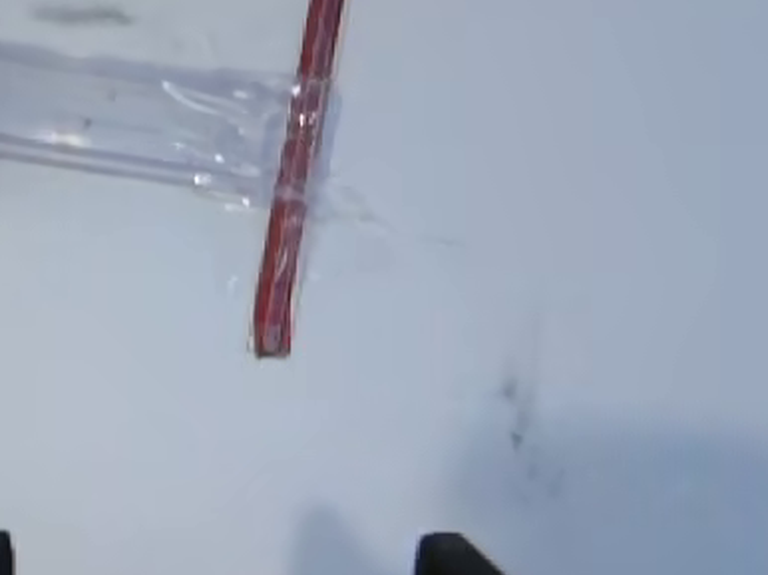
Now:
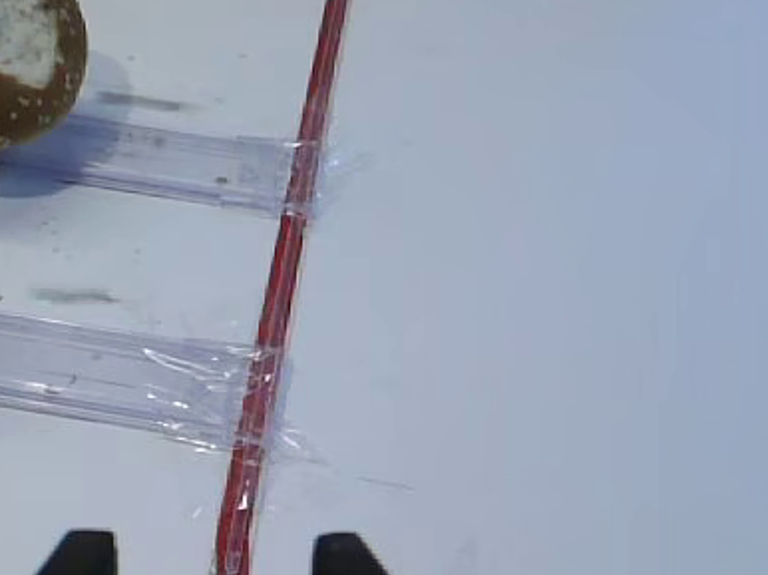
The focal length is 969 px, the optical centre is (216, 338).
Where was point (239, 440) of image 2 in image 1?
[279, 195]
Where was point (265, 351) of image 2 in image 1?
[308, 83]
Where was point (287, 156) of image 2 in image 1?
out of view
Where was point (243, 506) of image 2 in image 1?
[283, 273]
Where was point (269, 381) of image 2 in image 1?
[313, 121]
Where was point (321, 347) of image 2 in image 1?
[376, 76]
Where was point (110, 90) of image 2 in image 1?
out of view
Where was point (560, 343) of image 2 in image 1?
[664, 62]
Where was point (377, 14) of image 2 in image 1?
out of view
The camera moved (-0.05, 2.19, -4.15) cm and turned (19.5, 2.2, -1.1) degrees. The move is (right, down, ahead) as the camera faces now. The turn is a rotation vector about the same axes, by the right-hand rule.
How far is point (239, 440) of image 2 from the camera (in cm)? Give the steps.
Same point in image 1: (279, 195)
Lens distortion: small
Without the rotation = (279, 195) rotated by (-19.5, -2.2, 1.1) degrees = (241, 529)
Parallax in y = 529 - 440 = 89 px
Pixels from centre = 529 - 338 = 191 px
Depth = (focal length × move down - pixels from centre × move ahead) / parallax = (969 × 2.19 - 191 × (-4.15)) / 89 = (2122.11 - (-792.65)) / 89 = 2914.76 / 89 = 32.8 cm
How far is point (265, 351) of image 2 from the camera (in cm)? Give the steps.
Same point in image 1: (308, 83)
Lens distortion: small
Without the rotation = (308, 83) rotated by (-19.5, -2.2, 1.1) degrees = (270, 420)
Parallax in y = 420 - 351 = 69 px
Pixels from centre = 420 - 338 = 82 px
Depth = (focal length × move down - pixels from centre × move ahead) / parallax = (969 × 2.19 - 82 × (-4.15)) / 69 = (2122.11 - (-340.3)) / 69 = 2462.41 / 69 = 35.7 cm
